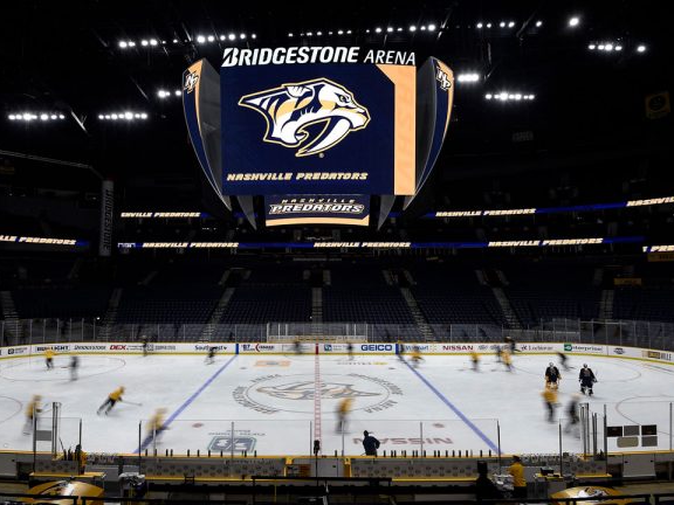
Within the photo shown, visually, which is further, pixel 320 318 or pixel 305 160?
pixel 320 318

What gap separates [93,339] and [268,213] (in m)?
19.3

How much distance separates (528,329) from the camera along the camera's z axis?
37114mm

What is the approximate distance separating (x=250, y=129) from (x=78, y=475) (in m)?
13.8

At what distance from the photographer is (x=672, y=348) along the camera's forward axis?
95.3 ft

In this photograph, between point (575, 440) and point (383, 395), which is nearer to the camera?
point (575, 440)

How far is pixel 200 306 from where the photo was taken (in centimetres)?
4036

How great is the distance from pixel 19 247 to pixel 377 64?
143ft

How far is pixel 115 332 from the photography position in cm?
3322

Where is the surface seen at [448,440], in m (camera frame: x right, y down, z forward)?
(3.30, 5.58, 13.89)

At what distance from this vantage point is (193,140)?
1910 centimetres

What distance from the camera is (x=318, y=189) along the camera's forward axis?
64.4 feet

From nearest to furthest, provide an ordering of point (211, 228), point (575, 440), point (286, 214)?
point (575, 440)
point (286, 214)
point (211, 228)

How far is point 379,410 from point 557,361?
58.2 ft

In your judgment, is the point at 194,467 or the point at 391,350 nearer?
the point at 194,467

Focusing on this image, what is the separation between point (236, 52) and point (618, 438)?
59.6 ft

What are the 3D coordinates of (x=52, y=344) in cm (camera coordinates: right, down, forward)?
(-2012, 647, 3150)

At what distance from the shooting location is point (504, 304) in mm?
41258

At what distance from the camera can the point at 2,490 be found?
31.3ft

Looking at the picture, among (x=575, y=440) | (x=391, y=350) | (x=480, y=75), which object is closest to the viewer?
(x=575, y=440)

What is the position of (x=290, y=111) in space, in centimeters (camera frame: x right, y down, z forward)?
(-192, -578, 1880)

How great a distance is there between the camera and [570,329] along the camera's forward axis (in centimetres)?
3427

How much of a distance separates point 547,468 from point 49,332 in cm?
3293
